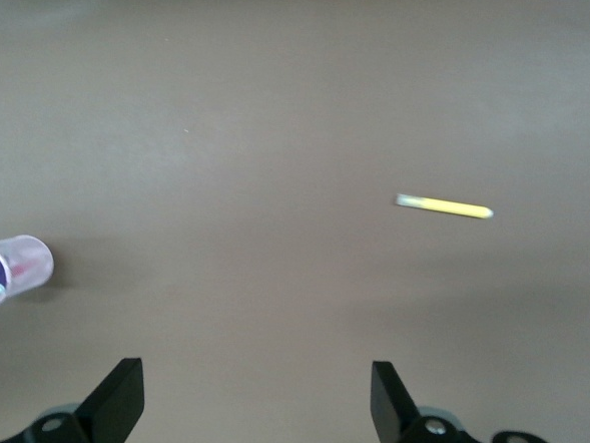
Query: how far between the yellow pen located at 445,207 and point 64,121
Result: 580 mm
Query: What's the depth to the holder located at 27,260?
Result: 540 mm
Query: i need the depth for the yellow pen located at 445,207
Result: 566 mm
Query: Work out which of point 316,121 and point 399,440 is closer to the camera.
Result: point 399,440
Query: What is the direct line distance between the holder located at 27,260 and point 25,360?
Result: 197 mm
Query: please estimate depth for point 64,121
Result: 575 mm
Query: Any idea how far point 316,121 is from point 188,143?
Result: 190 mm
